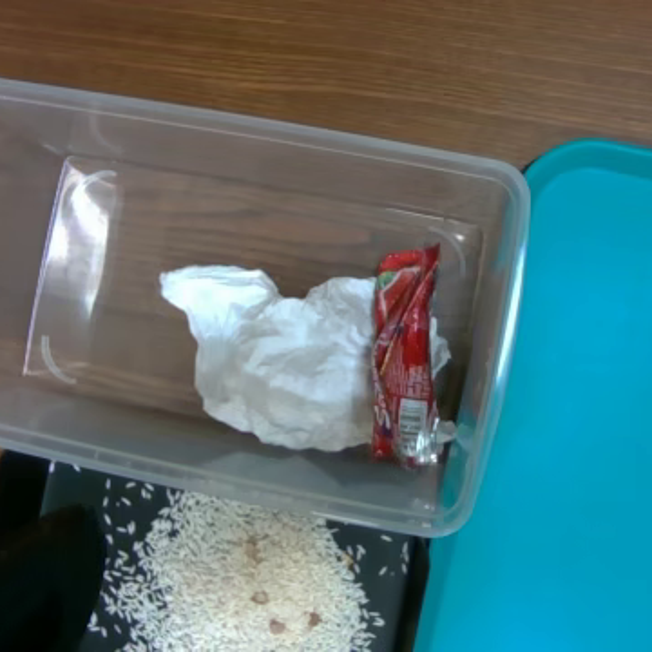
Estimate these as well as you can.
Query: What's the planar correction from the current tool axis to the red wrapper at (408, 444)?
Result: right by 1.2 cm, down by 13.8 cm
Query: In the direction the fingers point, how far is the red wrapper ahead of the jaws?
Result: 20.2 cm
